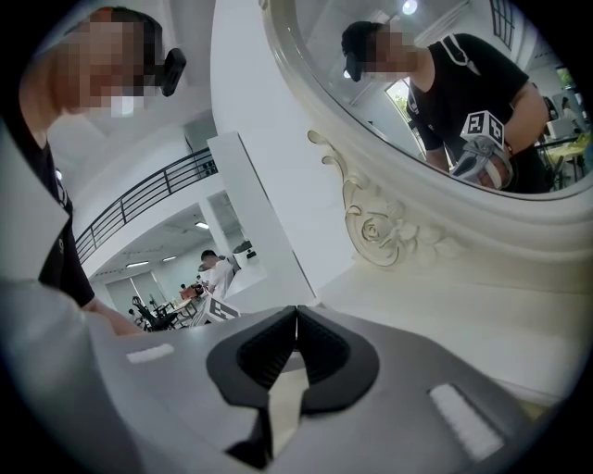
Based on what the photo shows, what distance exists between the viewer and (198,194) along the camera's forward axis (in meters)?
2.678

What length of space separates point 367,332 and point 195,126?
536.8 centimetres

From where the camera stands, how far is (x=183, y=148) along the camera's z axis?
108.43 inches

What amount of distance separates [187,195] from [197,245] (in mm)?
2533

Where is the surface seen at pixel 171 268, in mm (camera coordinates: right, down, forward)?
(-4563, 1113, 4107)

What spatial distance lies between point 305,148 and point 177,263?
5.935 metres

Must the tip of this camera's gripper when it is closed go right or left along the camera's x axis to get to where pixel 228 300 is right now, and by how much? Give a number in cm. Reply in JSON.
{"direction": "left", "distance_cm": 48.6}

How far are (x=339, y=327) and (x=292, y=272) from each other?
3.286ft

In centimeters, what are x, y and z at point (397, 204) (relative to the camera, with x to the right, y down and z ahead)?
(14.7, -4.9, 17.5)

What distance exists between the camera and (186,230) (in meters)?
3.651

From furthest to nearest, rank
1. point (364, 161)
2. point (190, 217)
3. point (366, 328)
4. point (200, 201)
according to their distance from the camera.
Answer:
point (190, 217)
point (200, 201)
point (364, 161)
point (366, 328)

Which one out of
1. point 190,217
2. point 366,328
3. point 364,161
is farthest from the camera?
point 190,217

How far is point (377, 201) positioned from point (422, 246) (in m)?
0.099

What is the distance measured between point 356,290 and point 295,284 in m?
0.836

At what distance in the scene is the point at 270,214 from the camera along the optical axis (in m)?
1.002

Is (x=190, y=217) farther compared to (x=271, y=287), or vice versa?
(x=190, y=217)

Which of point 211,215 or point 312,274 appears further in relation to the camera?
point 211,215

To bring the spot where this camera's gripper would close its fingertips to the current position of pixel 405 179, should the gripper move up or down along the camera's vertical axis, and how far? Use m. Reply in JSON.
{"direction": "up", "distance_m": 0.125}

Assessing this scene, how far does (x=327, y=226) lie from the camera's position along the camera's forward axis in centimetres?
45.9

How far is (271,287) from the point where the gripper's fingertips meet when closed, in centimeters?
96.7

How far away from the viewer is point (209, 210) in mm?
2751

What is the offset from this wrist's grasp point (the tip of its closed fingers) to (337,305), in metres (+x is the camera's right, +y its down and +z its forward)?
(0.090, 0.081, 0.147)

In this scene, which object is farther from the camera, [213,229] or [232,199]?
[213,229]

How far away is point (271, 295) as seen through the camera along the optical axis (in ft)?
3.293

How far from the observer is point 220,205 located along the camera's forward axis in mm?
3545

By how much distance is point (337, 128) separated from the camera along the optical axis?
185 mm

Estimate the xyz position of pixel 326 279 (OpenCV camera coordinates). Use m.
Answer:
(0.160, 0.214, 0.700)
